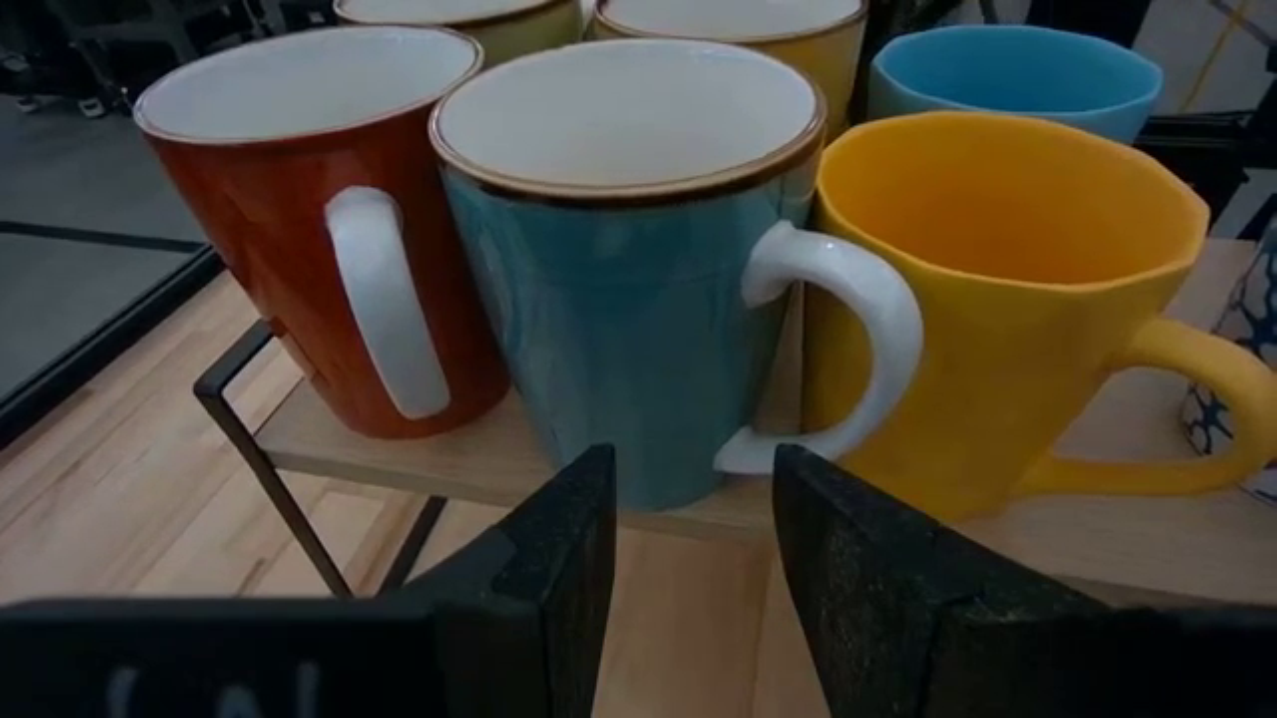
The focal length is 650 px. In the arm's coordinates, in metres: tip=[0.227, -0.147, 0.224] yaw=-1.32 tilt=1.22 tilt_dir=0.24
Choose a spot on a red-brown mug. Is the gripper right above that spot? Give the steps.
Red-brown mug: pixel (312, 132)
Spot straight below the gripper: below the image
Error right in the image ≈ -0.088 m
Error up in the image ≈ 0.077 m
Image right, in the arm's axes = (cos(yaw), sin(yaw)) = (cos(-1.32), sin(-1.32)) = (0.248, -0.969)
Image up, in the arm's axes = (-sin(yaw), cos(yaw)) = (0.969, 0.248)
Move = error right × image right + error up × image up = -0.088 × (0.248, -0.969) + 0.077 × (0.969, 0.248) = (0.053, 0.104) m
Target = tip + move = (0.227, -0.147) + (0.053, 0.104) = (0.280, -0.043) m
Distance to move = √(0.053² + 0.104²) = 0.117 m
Lined up (within 0.02 m)? 0.117 ≥ 0.02, so no
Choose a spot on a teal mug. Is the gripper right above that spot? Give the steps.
Teal mug: pixel (627, 182)
Spot straight below the gripper: below the image
Error right in the image ≈ -0.014 m
Error up in the image ≈ 0.047 m
Image right, in the arm's axes = (cos(yaw), sin(yaw)) = (cos(-1.32), sin(-1.32)) = (0.248, -0.969)
Image up, in the arm's axes = (-sin(yaw), cos(yaw)) = (0.969, 0.248)
Move = error right × image right + error up × image up = -0.014 × (0.248, -0.969) + 0.047 × (0.969, 0.248) = (0.042, 0.025) m
Target = tip + move = (0.227, -0.147) + (0.042, 0.025) = (0.269, -0.122) m
Distance to move = √(0.042² + 0.025²) = 0.049 m
Lined up (within 0.02 m)? 0.049 ≥ 0.02, so no
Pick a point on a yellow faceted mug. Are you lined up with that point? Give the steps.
Yellow faceted mug: pixel (1034, 226)
Spot straight below the gripper: below the image
Error right in the image ≈ 0.101 m
Error up in the image ≈ 0.094 m
Image right, in the arm's axes = (cos(yaw), sin(yaw)) = (cos(-1.32), sin(-1.32)) = (0.248, -0.969)
Image up, in the arm's axes = (-sin(yaw), cos(yaw)) = (0.969, 0.248)
Move = error right × image right + error up × image up = 0.101 × (0.248, -0.969) + 0.094 × (0.969, 0.248) = (0.116, -0.075) m
Target = tip + move = (0.227, -0.147) + (0.116, -0.075) = (0.343, -0.222) m
Distance to move = √(0.116² + (-0.075)²) = 0.138 m
Lined up (within 0.02 m)? 0.138 ≥ 0.02, so no
